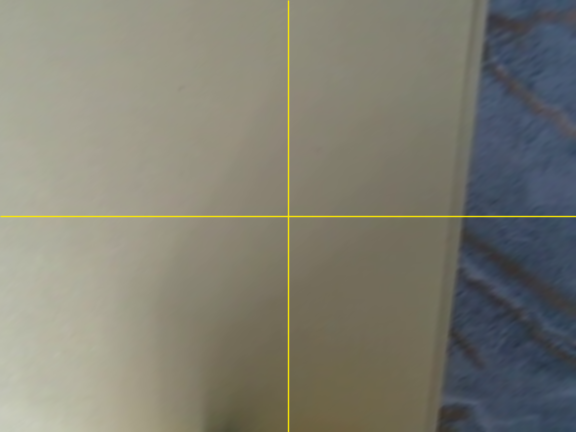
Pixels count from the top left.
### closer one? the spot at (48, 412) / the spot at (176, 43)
the spot at (176, 43)

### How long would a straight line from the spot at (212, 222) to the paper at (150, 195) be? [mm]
10 millimetres

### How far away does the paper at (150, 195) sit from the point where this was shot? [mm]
77 millimetres

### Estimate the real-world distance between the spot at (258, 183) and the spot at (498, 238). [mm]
30 millimetres

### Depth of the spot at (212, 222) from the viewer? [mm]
77 millimetres

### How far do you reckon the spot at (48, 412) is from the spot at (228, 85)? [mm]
65 millimetres

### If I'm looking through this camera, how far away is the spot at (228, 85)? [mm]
71 millimetres

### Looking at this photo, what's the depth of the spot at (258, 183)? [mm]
74 millimetres

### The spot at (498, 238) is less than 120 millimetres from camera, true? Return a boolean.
true

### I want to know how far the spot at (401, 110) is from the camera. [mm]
68 millimetres

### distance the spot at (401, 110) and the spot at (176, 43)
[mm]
29 millimetres

